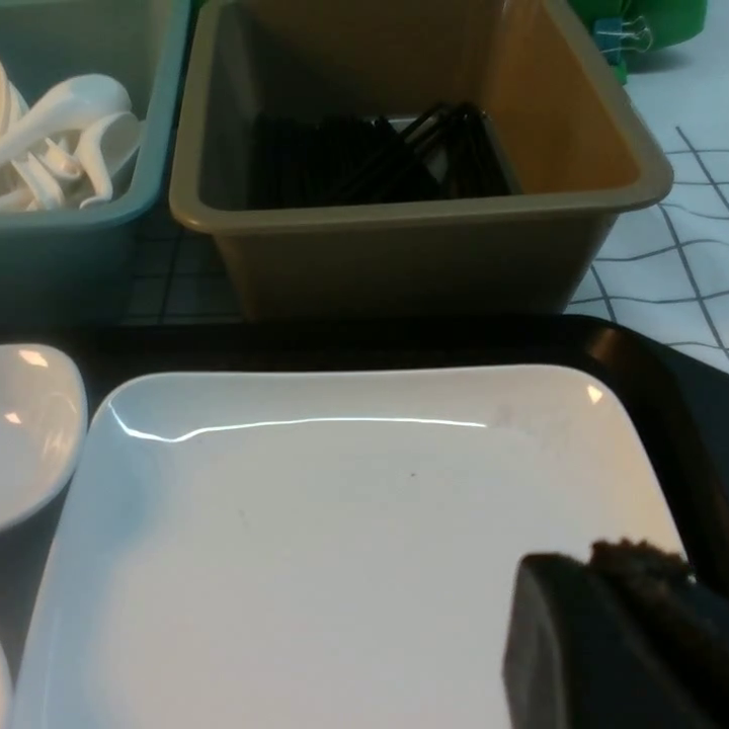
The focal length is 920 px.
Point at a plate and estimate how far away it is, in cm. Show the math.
Position in the image: (309, 512)
Edges: (52, 550), (681, 545)
Span in the image = sqrt((681 - 52)**2 + (550 - 545)**2) = 629 px
Physical span ~ 25.2 cm
Distance = focal length * physical span / span in the image = 920 * 25.2 / 629 = 36.9 cm
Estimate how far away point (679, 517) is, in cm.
38.4
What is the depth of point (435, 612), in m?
0.367
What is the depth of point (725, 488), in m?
0.360
